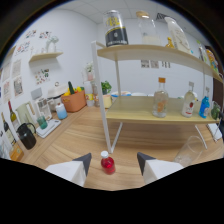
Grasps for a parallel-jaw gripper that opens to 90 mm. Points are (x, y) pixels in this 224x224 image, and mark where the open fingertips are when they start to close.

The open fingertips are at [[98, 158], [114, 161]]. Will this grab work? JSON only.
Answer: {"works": true}

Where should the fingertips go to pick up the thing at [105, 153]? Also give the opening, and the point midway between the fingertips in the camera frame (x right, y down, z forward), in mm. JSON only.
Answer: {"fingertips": [[99, 161], [113, 158]], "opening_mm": 39, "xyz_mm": [-16, 125, 206]}

